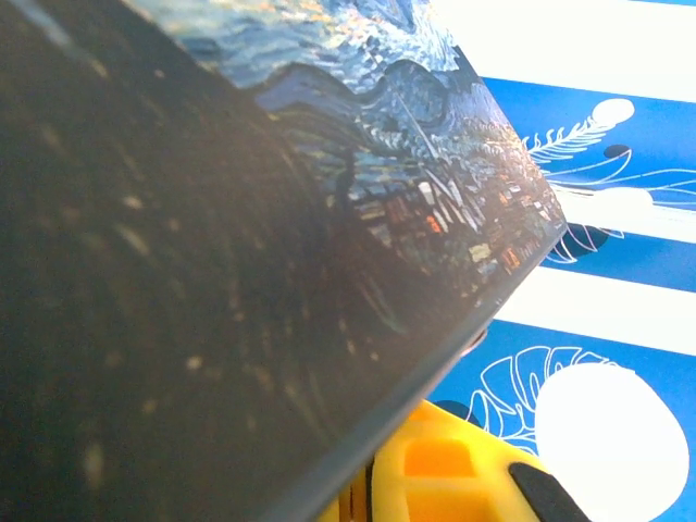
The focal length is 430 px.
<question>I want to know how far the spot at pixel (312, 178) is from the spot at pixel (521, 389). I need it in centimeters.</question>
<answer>roughly 74.0cm</answer>
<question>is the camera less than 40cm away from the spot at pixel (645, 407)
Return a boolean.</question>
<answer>False</answer>
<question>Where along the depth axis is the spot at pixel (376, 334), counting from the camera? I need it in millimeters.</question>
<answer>About 63mm from the camera.</answer>
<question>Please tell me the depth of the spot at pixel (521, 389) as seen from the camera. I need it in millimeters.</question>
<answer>708mm or so.</answer>
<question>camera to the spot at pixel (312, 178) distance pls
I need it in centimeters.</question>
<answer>Looks like 6.8cm.</answer>
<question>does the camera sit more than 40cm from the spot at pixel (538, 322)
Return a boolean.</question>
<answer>True</answer>
